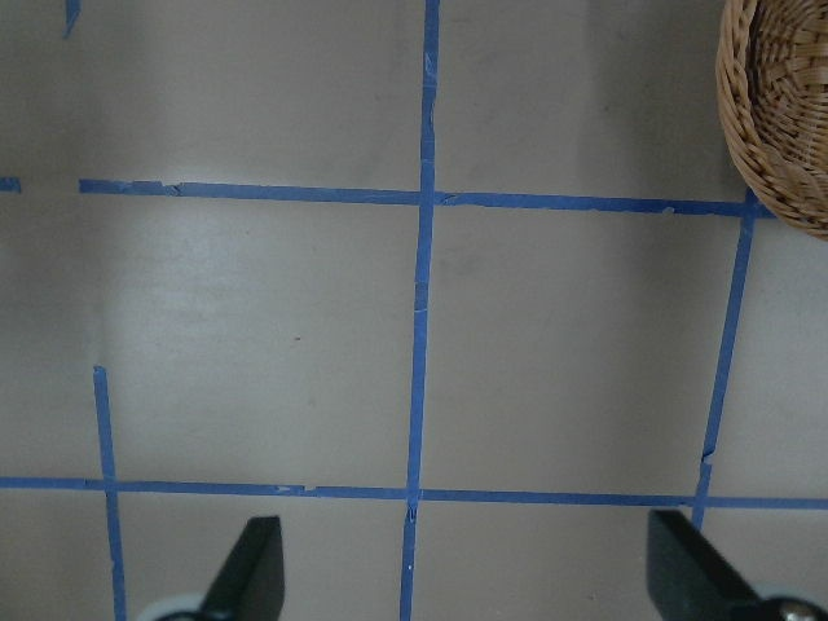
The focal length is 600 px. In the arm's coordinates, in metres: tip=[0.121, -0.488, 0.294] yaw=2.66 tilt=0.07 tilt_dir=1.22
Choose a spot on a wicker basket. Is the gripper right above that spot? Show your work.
Wicker basket: pixel (771, 65)
Going straight down, the gripper lands at: (429, 318)
Error right in the picture: about 0.231 m
Error up in the picture: about 0.171 m
Picture right, in the arm's axes = (cos(yaw), sin(yaw)) = (cos(2.66), sin(2.66)) = (-0.886, 0.463)
Picture up, in the arm's axes = (-sin(yaw), cos(yaw)) = (-0.463, -0.886)
Move = error right * picture right + error up * picture up = 0.231 * (-0.886, 0.463) + 0.171 * (-0.463, -0.886) = (-0.284, -0.045) m
Goal = tip + move = (0.121, -0.488) + (-0.284, -0.045) = (-0.163, -0.533) m
Distance to move = sqrt((-0.284)^2 + (-0.045)^2) = 0.288 m
Lined up (within 0.02 m)? 0.288 >= 0.02, so no
